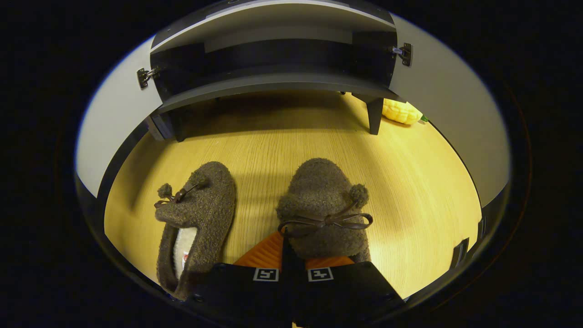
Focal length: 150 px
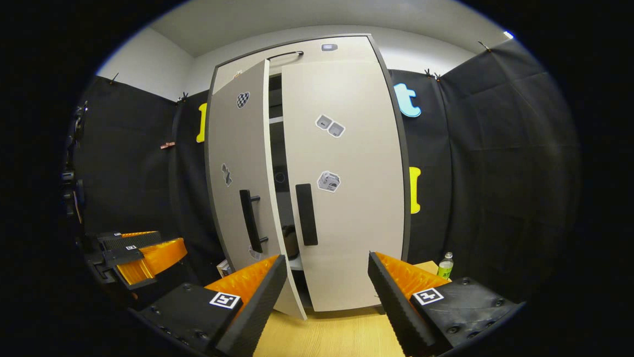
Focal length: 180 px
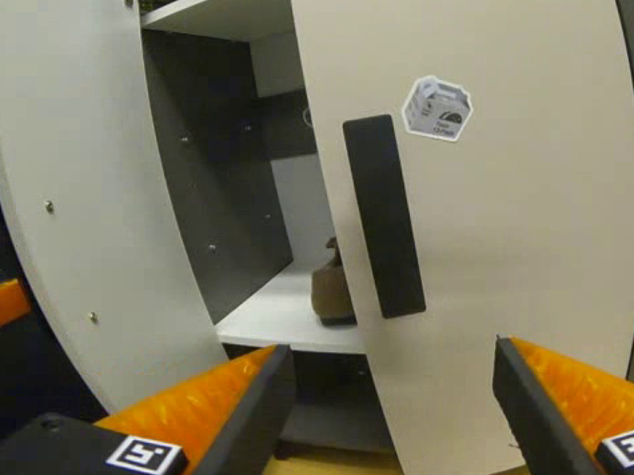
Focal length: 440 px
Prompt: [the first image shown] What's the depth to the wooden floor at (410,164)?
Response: Approx. 224 millimetres

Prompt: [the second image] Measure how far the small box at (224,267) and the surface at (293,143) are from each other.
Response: Approx. 564 millimetres

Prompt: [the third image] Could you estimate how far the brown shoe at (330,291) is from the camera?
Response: Approx. 513 millimetres

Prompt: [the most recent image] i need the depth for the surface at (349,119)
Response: Approx. 310 millimetres

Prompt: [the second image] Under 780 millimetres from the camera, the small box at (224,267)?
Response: Yes

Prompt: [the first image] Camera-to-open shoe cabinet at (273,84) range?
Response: Approx. 189 millimetres

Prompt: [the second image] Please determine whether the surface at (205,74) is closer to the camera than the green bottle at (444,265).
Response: No

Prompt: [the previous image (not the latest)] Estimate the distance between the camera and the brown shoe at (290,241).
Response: Approx. 507 millimetres

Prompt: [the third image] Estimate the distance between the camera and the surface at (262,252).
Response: Approx. 687 millimetres

